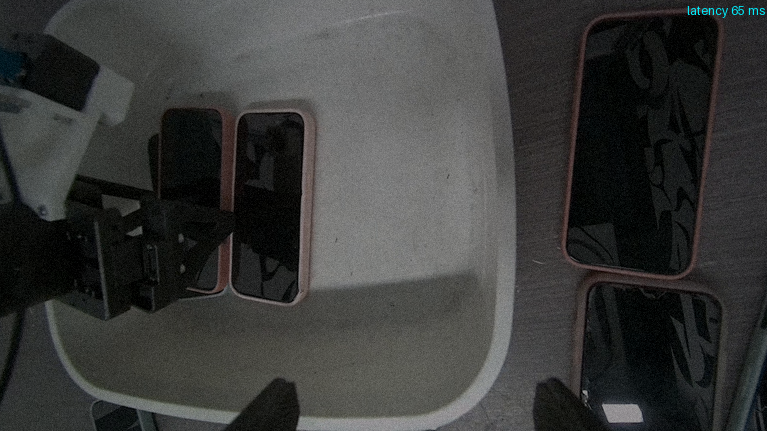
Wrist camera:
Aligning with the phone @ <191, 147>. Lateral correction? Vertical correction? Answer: Left by 212 millimeters / up by 2 millimeters
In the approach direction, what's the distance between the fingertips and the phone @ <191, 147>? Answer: About 217 millimeters
